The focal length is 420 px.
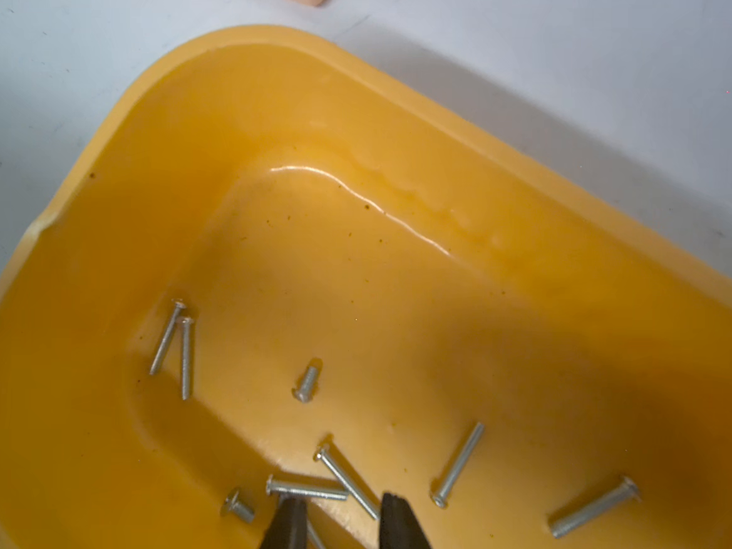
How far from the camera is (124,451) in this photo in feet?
0.52

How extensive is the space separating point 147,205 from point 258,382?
81mm

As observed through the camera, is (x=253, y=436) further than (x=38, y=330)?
Yes

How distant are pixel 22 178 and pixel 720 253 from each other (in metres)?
0.30

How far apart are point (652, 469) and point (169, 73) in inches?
8.29

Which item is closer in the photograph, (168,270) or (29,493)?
(29,493)

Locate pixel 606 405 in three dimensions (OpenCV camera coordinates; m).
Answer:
(0.088, 0.045, 0.164)

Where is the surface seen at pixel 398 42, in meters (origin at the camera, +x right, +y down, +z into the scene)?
(0.014, -0.095, 0.189)

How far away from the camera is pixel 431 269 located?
0.17 meters

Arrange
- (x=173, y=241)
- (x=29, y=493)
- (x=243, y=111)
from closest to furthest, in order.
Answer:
(x=29, y=493) < (x=243, y=111) < (x=173, y=241)

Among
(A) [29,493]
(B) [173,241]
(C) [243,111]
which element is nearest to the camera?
(A) [29,493]

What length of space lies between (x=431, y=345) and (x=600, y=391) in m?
0.06

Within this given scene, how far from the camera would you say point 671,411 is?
16.2 centimetres

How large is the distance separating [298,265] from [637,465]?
145 millimetres

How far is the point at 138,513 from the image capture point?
5.60 inches

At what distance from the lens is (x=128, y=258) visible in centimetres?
16.8

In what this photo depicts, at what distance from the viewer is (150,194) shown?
0.16 meters

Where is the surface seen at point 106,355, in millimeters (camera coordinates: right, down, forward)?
(-106, 31, 163)

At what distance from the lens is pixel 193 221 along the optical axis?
0.592 ft

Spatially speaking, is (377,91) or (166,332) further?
(166,332)

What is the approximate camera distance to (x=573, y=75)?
183 millimetres

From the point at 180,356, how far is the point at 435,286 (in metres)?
0.11

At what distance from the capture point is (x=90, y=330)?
0.510 feet
